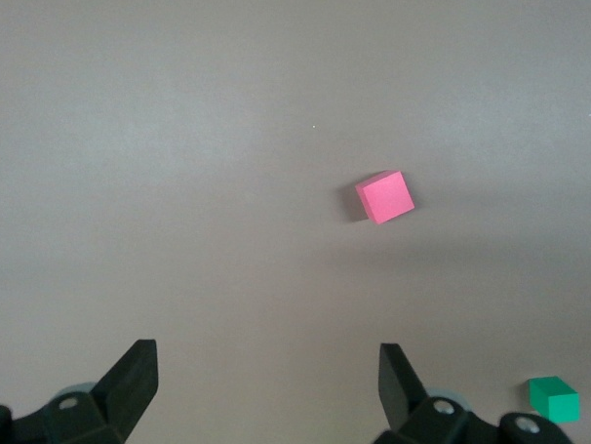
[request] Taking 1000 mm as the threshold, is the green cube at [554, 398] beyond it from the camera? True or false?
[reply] False.
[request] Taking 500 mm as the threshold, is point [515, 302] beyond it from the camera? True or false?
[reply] True.
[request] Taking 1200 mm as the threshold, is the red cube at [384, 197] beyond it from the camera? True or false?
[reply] False.
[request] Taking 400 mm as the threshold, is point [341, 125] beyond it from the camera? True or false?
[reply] True.
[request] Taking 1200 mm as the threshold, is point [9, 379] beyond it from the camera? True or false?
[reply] False.
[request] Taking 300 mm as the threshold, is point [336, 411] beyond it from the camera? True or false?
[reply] True.
